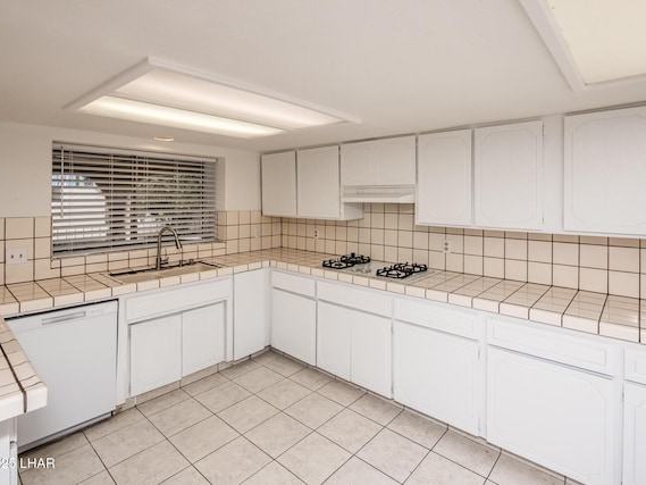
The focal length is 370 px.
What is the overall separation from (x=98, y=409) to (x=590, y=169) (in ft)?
10.8

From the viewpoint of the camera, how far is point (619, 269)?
2.14m

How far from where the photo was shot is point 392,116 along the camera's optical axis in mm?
2229

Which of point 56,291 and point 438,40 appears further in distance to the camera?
point 56,291

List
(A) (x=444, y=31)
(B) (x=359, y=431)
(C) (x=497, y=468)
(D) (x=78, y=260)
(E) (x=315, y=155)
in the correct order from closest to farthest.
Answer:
(A) (x=444, y=31)
(C) (x=497, y=468)
(B) (x=359, y=431)
(D) (x=78, y=260)
(E) (x=315, y=155)

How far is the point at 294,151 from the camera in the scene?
11.8 feet

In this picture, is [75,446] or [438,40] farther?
[75,446]

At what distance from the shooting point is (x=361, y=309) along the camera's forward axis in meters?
2.75

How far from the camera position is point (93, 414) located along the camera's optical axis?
243cm

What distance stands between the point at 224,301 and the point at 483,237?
7.03ft

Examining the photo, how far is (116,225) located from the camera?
3117 millimetres

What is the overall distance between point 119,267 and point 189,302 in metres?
0.70

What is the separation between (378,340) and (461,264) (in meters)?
0.87

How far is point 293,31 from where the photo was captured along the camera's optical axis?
1174 mm

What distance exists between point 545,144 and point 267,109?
1.64m

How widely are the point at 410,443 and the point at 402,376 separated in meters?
0.42

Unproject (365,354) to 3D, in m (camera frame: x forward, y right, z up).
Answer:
(2.76, 0.32, -0.84)

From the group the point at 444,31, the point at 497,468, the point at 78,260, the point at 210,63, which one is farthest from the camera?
the point at 78,260

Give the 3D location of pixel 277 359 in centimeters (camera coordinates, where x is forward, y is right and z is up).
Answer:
(347, -42, -109)

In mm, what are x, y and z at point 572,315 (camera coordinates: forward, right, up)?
(1825, 1268, -369)

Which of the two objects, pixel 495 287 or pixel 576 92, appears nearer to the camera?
pixel 576 92

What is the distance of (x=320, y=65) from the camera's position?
4.77ft

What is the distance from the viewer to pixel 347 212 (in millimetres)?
3281
